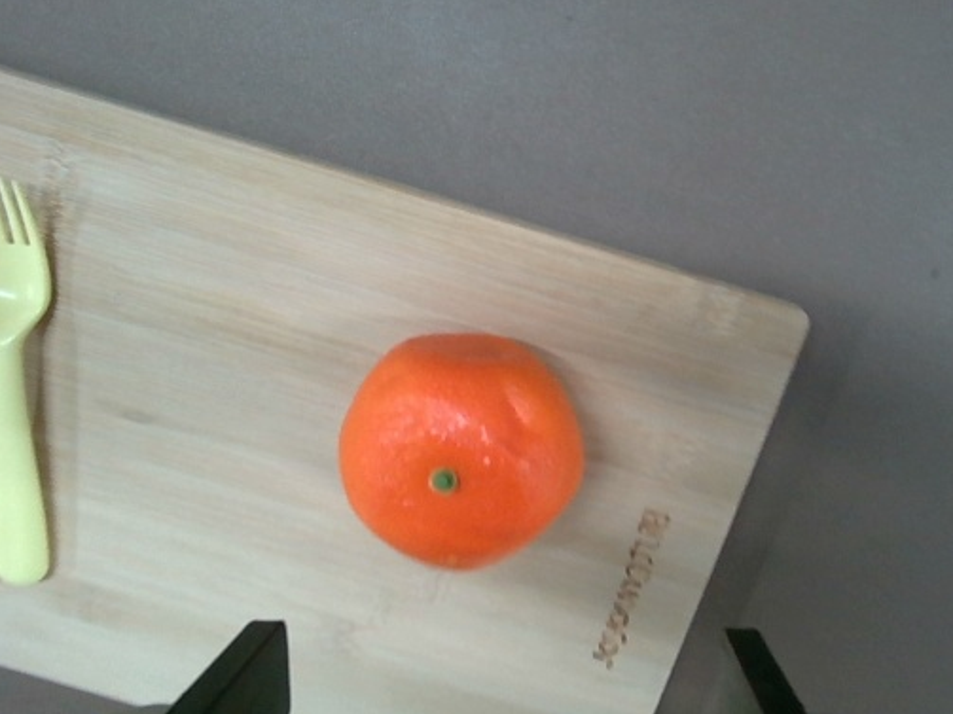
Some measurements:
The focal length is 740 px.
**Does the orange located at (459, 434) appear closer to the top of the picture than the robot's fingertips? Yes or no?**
Yes.

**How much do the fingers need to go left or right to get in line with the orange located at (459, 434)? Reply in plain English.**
To line the gripper up with the orange located at (459, 434), it needs to move 1.6cm to the left.

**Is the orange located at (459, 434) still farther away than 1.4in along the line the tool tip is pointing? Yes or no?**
Yes

